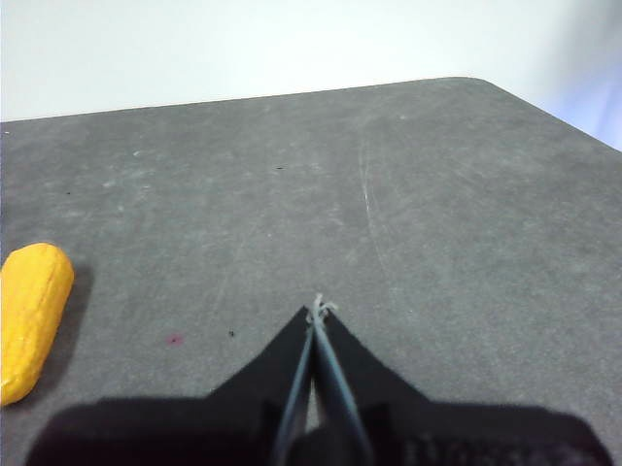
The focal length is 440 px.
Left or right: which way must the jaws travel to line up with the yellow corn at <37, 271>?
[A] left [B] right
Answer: A
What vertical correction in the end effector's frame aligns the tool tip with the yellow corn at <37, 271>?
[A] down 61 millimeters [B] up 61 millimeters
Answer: A
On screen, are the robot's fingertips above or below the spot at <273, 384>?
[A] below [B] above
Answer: B
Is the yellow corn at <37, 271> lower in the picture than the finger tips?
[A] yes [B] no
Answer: B
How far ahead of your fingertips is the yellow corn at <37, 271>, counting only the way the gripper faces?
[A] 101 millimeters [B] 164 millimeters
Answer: B
